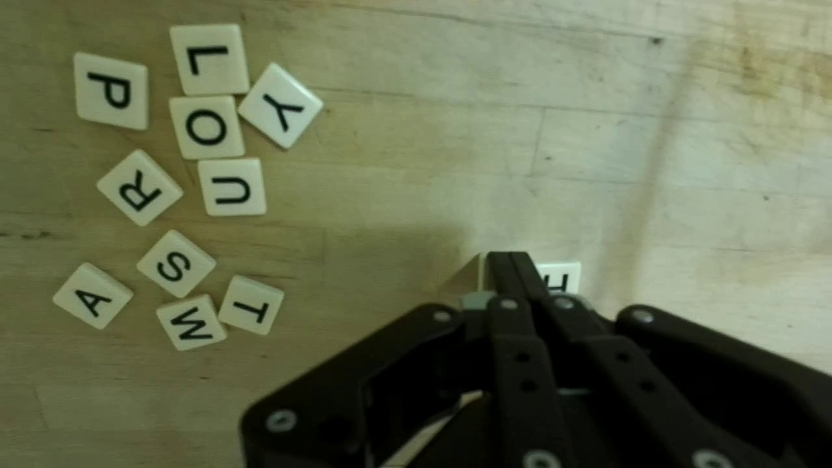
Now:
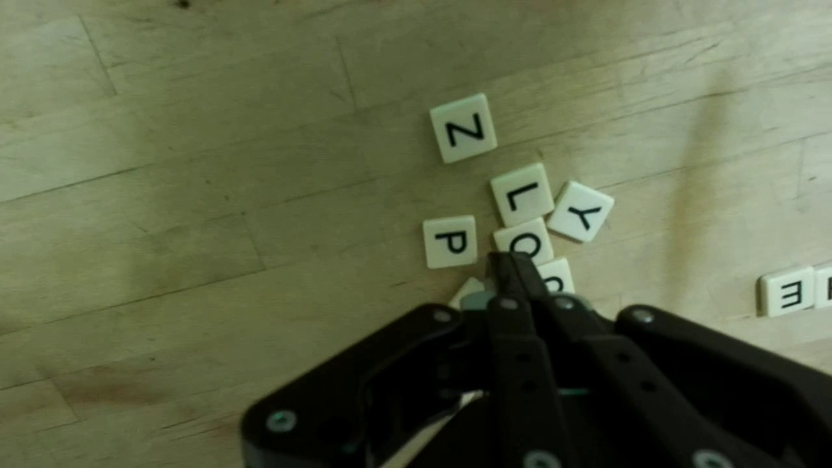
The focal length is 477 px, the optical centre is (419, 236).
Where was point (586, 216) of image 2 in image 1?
[285, 113]
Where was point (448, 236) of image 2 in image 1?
[106, 81]
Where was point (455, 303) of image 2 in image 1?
[112, 175]
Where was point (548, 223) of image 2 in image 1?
[239, 108]
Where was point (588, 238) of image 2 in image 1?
[286, 142]
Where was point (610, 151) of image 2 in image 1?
[329, 45]
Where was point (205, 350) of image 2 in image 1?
out of view
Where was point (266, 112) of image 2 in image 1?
out of view
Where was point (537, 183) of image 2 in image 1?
[227, 49]
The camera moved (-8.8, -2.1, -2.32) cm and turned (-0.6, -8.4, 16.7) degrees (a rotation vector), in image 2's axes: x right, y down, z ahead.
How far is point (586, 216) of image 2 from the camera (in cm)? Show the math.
In image 1: (285, 113)
Lens distortion: small
Without the rotation = (285, 113) rotated by (0.6, 8.4, -16.7) degrees = (328, 144)
Parallax in x = 328 - 586 = -258 px
Pixels from centre = 328 - 419 = -91 px
Depth = (focal length * move right - pixels from centre * move ahead) / parallax = (477 * (-8.8) - (-91) * (-2.32)) / (-258) = (-4197.6 - 211.12) / (-258) = -4408.72 / (-258) = 17.1 cm
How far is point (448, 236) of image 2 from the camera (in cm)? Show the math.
In image 1: (106, 81)
Lens distortion: small
Without the rotation = (106, 81) rotated by (0.6, 8.4, -16.7) degrees = (168, 168)
Parallax in x = 168 - 448 = -280 px
Pixels from centre = 168 - 419 = -251 px
Depth = (focal length * move right - pixels from centre * move ahead) / parallax = (477 * (-8.8) - (-251) * (-2.32)) / (-280) = (-4197.6 - 582.32) / (-280) = -4779.92 / (-280) = 17.1 cm
